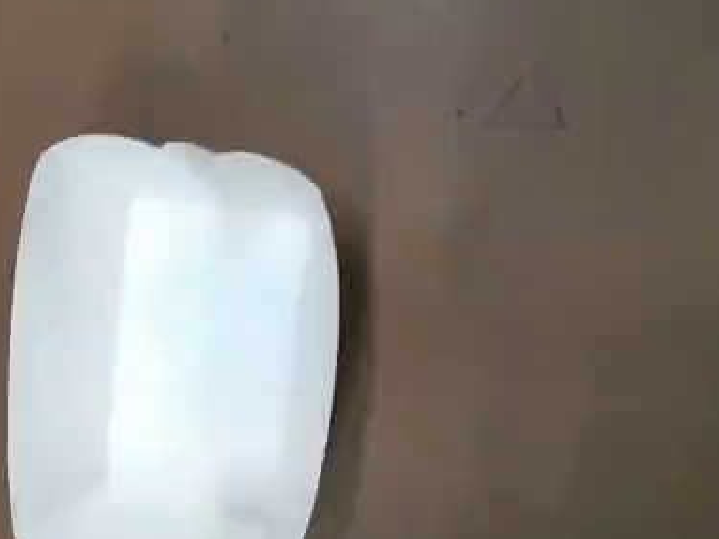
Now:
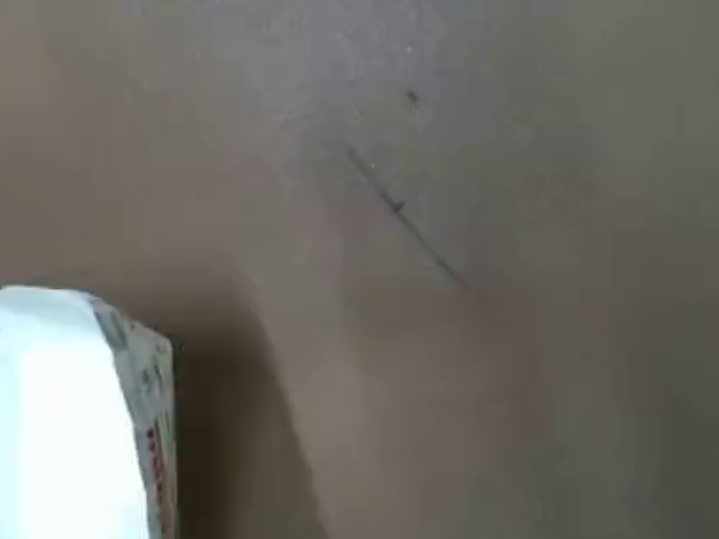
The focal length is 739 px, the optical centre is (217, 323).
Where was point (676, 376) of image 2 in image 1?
out of view
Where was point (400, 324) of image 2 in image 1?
out of view
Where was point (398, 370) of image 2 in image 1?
out of view
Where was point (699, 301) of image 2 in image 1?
out of view
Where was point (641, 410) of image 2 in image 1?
out of view
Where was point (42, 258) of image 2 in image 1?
out of view
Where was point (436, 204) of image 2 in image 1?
out of view
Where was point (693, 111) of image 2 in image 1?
out of view
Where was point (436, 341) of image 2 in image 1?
out of view
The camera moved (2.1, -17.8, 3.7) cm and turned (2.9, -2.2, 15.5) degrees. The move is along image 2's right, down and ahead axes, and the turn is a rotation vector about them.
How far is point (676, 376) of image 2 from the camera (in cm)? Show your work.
Same point in image 1: out of view, so can't triangulate
Depth ~ 15.2 cm
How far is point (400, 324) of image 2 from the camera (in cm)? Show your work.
Same point in image 1: out of view, so can't triangulate
Depth ~ 16.9 cm
